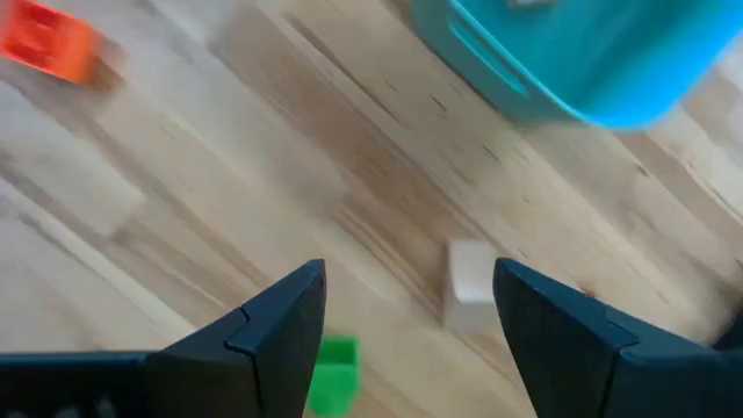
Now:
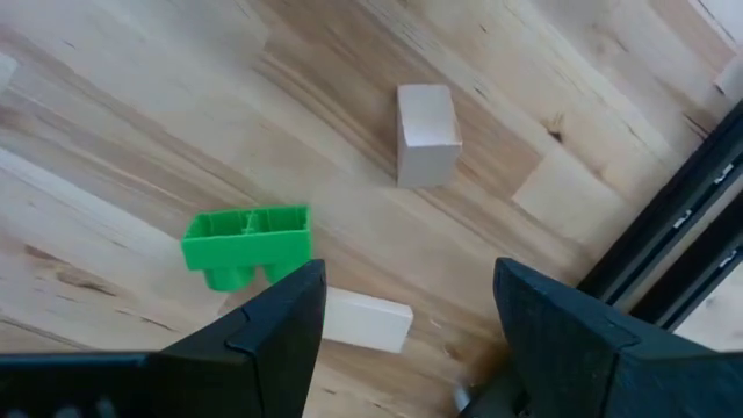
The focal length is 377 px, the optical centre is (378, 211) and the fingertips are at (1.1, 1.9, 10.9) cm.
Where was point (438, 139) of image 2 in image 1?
[483, 294]
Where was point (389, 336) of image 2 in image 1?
out of view
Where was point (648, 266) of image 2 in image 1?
out of view
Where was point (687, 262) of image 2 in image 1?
out of view
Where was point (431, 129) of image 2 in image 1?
[475, 282]
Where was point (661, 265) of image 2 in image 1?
out of view
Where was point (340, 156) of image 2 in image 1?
[392, 296]
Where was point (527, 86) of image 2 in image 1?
[565, 251]
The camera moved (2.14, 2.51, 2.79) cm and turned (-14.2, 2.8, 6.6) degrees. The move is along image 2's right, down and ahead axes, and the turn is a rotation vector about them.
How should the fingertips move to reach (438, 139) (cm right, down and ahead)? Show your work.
In image 1: (483, 294)
Lens distortion: small
Corrected for the turn = (483, 294) rotated by (14.2, -2.8, -6.6) degrees = (465, 188)
Parallax in y = 188 - 139 = 49 px
Pixels from centre = 188 - 211 = -23 px
Depth = (focal length * move down - pixels from centre * move ahead) / parallax = (377 * 2.51 - (-23) * 2.79) / 49 = (946.27 - (-64.17)) / 49 = 1010.44 / 49 = 20.6 cm
Right of the camera = (x - centre x) * depth / focal length = (438 - 378) * 20.6 / 377 = 3.3 cm
Down from the camera = (y - centre y) * depth / focal length = (139 - 211) * 20.6 / 377 = -3.9 cm
Offset = (right, down, depth) - fingertips = (3.3, -3.9, 20.6) - (1.1, 1.9, 10.9) = (2.2, -5.8, 9.7) cm
Between the fingers? no
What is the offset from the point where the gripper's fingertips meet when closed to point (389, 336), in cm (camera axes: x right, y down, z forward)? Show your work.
In image 1: out of view, so can't triangulate
Estimated depth ~ 23.9 cm
Right of the camera = (x - centre x) * depth / focal length = (389 - 378) * 23.9 / 377 = 0.7 cm
Down from the camera = (y - centre y) * depth / focal length = (336 - 211) * 23.9 / 377 = 7.9 cm
Offset = (right, down, depth) - fingertips = (0.7, 7.9, 23.9) - (1.1, 1.9, 10.9) = (-0.4, 6.0, 13.0) cm
Between the fingers? no
